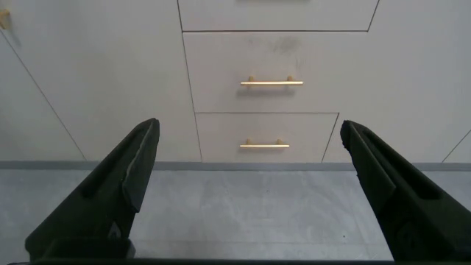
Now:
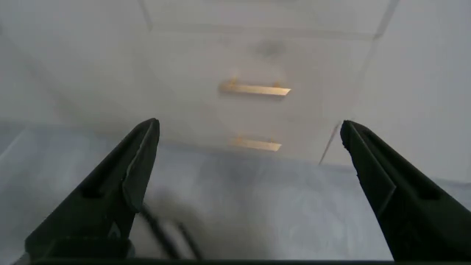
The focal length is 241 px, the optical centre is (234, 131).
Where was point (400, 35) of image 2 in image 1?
[385, 26]
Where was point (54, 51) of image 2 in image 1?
[76, 61]
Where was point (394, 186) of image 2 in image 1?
on the gripper
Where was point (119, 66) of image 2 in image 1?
[143, 73]
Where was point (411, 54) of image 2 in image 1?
[393, 42]
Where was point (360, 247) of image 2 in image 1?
[376, 229]
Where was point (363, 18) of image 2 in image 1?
[360, 13]
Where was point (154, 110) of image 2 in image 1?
[166, 122]
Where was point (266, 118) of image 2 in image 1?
[277, 117]
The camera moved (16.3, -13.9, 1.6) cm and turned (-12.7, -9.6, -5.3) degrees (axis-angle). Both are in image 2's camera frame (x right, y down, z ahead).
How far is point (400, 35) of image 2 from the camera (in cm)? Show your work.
Same point in image 1: (385, 26)
Lens distortion: small
Without the rotation = (385, 26) rotated by (12.7, 9.6, 5.3) degrees = (493, -47)
Parallax in x = 493 − 400 = 93 px
Pixels from centre = 493 − 234 = 259 px
Depth = (focal length × move right − pixels from centre × move ahead) / parallax = (241 × 16.3 − 259 × 1.6) / 93 = (3928.3 − 414.4) / 93 = 3513.9 / 93 = 37.8 cm
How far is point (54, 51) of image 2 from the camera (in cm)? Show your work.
Same point in image 1: (76, 61)
Lens distortion: small
Without the rotation = (76, 61) rotated by (12.7, 9.6, 5.3) degrees = (126, -5)
Parallax in x = 126 − 54 = 72 px
Pixels from centre = 126 − 234 = -108 px
Depth = (focal length × move right − pixels from centre × move ahead) / parallax = (241 × 16.3 − (-108) × 1.6) / 72 = (3928.3 − (-172.8)) / 72 = 4101.1 / 72 = 57.0 cm
